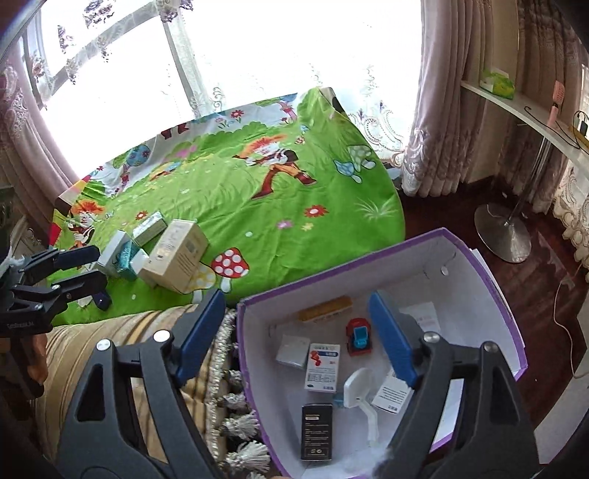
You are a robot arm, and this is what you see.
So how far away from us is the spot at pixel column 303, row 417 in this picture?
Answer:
8.2 in.
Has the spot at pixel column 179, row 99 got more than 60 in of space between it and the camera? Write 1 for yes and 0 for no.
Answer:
0
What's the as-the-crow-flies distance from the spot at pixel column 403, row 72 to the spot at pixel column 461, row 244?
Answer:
31.8 in.
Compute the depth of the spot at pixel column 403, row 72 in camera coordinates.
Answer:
26.7 in.
